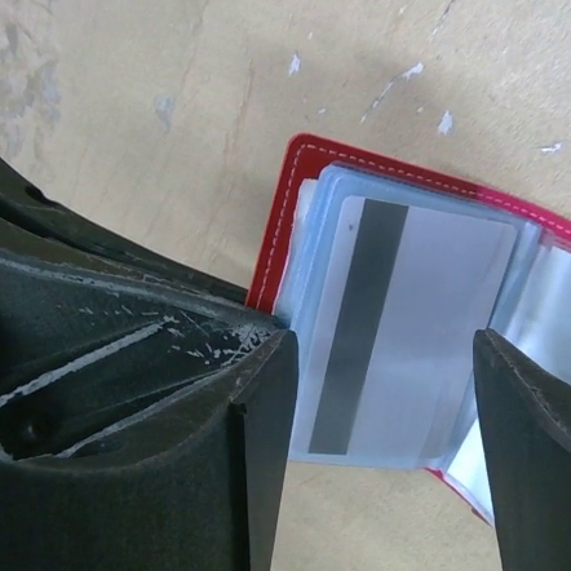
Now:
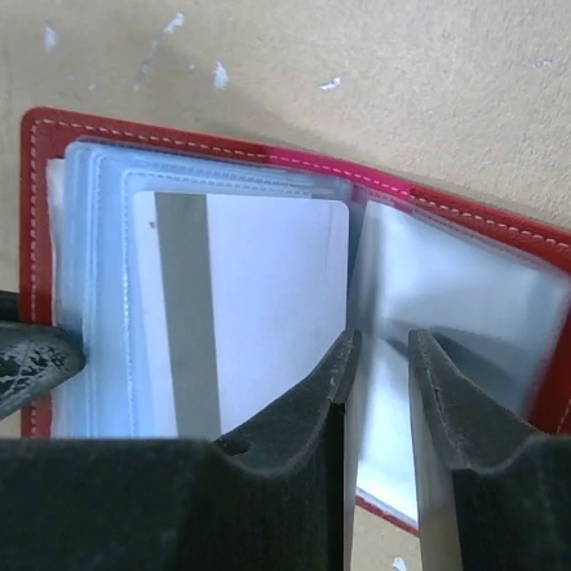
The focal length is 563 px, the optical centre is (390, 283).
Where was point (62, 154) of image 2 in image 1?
[317, 176]
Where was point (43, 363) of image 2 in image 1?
[258, 345]
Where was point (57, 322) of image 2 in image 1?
[275, 312]
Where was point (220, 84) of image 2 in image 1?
[443, 129]
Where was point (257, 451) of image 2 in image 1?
on the gripper
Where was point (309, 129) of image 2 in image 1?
[520, 183]
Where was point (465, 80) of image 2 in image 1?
out of view
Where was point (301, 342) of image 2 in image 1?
hidden
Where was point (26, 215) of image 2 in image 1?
[275, 219]
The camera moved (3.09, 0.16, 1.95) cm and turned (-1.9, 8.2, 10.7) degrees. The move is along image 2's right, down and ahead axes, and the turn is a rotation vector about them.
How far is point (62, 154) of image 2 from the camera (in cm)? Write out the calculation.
In image 1: (317, 176)
Lens distortion: small
With the camera's turn undone = (317, 176) rotated by (1.9, -8.2, -10.7) degrees = (211, 177)
Disparity in x = 211 - 62 = 149 px
Pixels from centre = 211 - 390 = -179 px
Depth = (focal length * move right - pixels from centre * move ahead) / disparity = (563 * 3.09 - (-179) * 1.95) / 149 = (1739.67 - (-349.05)) / 149 = 2088.72 / 149 = 14.0 cm
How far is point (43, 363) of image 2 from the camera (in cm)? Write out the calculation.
In image 1: (258, 345)
Lens distortion: small
With the camera's turn undone = (258, 345) rotated by (1.9, -8.2, -10.7) degrees = (184, 361)
Disparity in x = 184 - 43 = 141 px
Pixels from centre = 184 - 390 = -206 px
Depth = (focal length * move right - pixels from centre * move ahead) / disparity = (563 * 3.09 - (-206) * 1.95) / 141 = (1739.67 - (-401.7)) / 141 = 2141.37 / 141 = 15.2 cm
